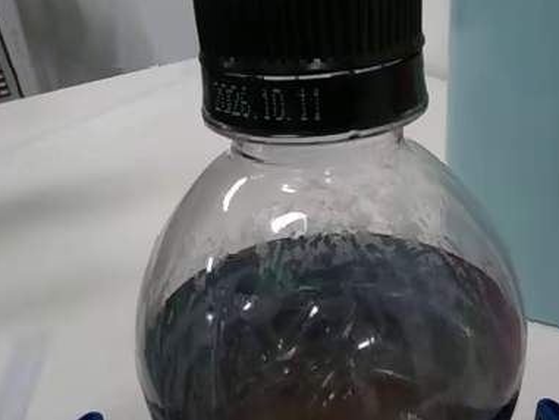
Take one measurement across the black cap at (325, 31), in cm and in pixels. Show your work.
True size ≈ 2.8 cm
Opposite edges: (200, 42), (419, 23)
Size in the image = √((419 - 200)² + (42 - 23)²) = 220 px
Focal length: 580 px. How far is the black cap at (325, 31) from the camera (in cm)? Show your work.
Distance from the camera = focal length × true size / size in the image = 580 × 2.8 / 220 = 7.4 cm
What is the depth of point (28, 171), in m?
0.502
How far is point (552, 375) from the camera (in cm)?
25.3
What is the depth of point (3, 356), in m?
0.293
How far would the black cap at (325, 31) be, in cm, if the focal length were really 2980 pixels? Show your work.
Distance from the camera = focal length × true size / size in the image = 2980 × 2.8 / 220 = 37.9 cm
